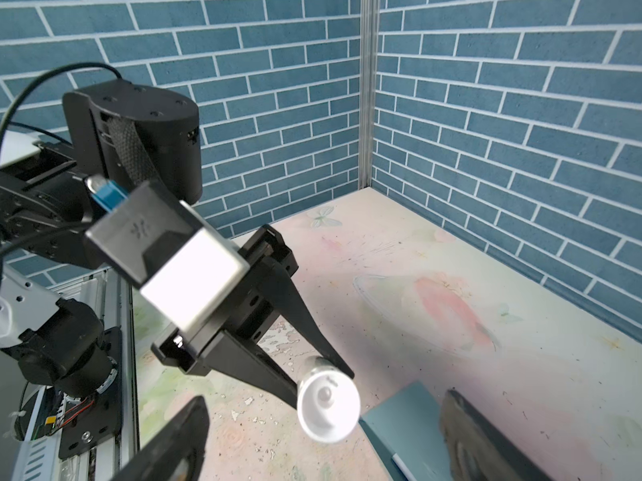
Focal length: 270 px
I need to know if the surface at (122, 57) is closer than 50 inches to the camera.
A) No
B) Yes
B
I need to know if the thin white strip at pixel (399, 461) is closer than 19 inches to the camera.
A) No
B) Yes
B
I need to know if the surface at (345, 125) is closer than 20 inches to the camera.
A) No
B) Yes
A
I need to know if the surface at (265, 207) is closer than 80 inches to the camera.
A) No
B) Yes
B
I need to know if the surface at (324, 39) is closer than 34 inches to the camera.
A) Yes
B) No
A
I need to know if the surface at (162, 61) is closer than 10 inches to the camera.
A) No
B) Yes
A
